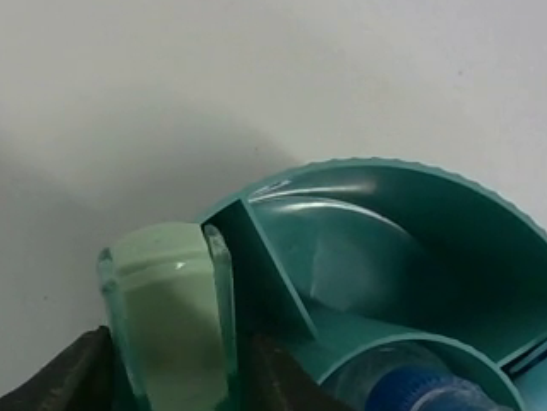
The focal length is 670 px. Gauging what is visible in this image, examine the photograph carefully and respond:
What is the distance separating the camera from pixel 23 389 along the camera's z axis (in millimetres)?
102

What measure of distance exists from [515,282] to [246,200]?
8.9 cm

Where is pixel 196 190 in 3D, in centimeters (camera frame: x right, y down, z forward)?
(-3.0, -0.6, 26.3)

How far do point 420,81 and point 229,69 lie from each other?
0.080m

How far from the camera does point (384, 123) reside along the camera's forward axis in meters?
0.283

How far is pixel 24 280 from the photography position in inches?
9.62

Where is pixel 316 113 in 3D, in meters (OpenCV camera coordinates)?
(0.017, -0.037, 0.277)

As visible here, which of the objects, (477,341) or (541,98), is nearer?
(477,341)

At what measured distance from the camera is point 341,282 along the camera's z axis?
0.249 metres

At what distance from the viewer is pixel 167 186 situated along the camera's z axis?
261 mm

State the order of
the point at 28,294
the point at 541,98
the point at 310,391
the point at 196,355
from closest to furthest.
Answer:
the point at 310,391
the point at 196,355
the point at 28,294
the point at 541,98

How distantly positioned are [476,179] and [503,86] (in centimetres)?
4.2

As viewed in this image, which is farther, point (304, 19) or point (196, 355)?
point (304, 19)

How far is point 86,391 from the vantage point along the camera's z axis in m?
0.113

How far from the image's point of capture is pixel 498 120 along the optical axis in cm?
29.5

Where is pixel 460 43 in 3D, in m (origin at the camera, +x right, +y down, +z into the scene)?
(0.078, -0.067, 0.295)

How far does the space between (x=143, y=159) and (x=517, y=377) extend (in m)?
0.153

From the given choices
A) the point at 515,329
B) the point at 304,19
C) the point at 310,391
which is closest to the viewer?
the point at 310,391

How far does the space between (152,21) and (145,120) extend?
39 mm

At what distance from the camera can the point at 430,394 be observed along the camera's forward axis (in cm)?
13.1

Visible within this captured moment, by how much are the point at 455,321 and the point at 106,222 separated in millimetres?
131

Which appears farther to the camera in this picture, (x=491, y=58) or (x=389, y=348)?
(x=491, y=58)

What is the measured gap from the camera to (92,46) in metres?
0.260
